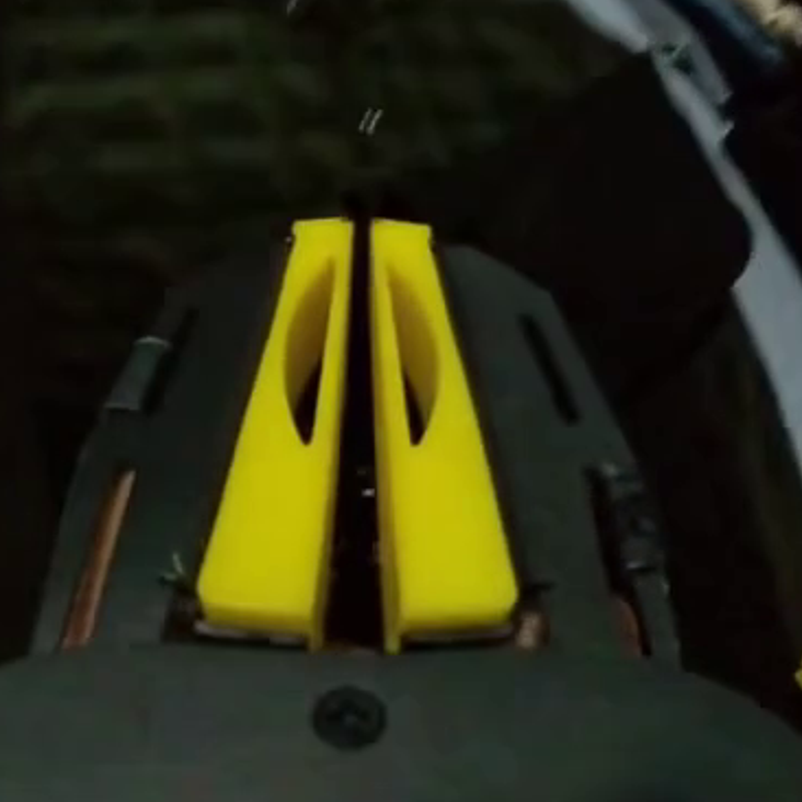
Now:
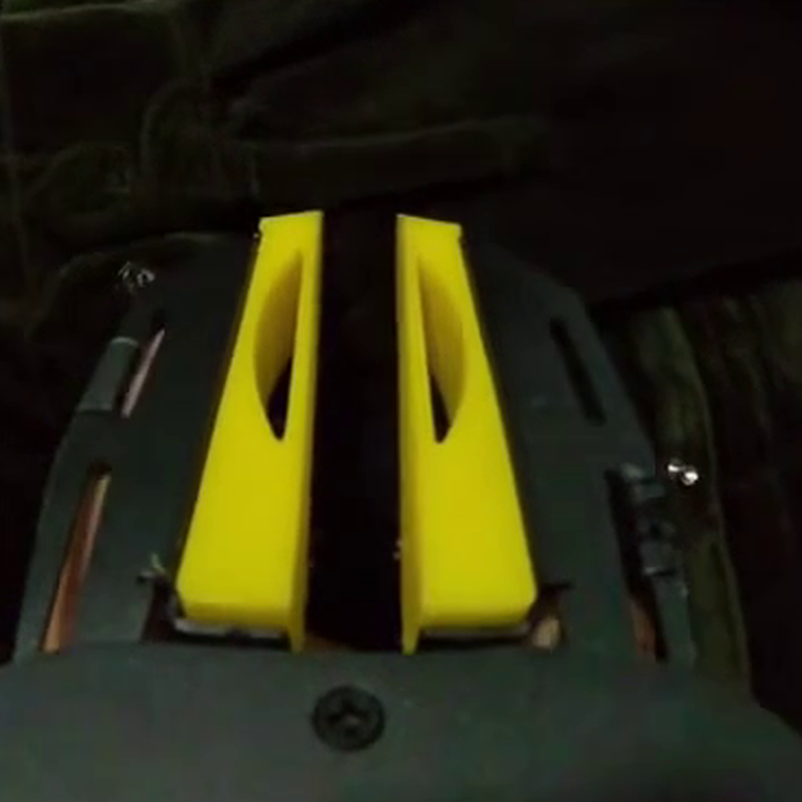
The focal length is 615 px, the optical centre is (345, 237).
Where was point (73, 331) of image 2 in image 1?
[100, 353]
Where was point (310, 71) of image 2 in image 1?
[222, 172]
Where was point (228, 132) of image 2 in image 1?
[176, 219]
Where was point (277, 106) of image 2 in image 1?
[204, 198]
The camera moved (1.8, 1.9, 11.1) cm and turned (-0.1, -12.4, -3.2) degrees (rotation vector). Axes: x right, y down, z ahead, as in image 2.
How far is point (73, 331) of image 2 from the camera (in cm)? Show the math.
Same point in image 1: (100, 353)
Lens distortion: too large to triangulate
Estimated depth ~ 14.4 cm
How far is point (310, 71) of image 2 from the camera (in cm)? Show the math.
Same point in image 1: (222, 172)
Lens distortion: small
Without the rotation = (222, 172) rotated by (0.1, 12.4, 3.2) degrees = (360, 169)
Disparity in y = 169 - 71 = 98 px
Pixels from centre = 169 - 237 = -68 px
Depth = (focal length * move down - pixels from centre * move ahead) / disparity = (615 * 1.9 - (-68) * 11.1) / 98 = (1168.5 - (-754.8)) / 98 = 1923.3 / 98 = 19.6 cm
